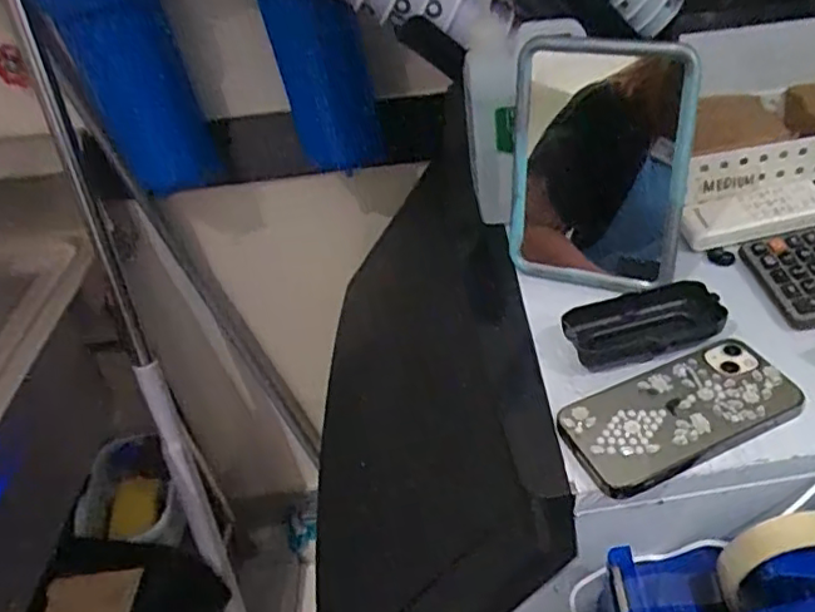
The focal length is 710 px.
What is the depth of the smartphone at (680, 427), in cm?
44.7
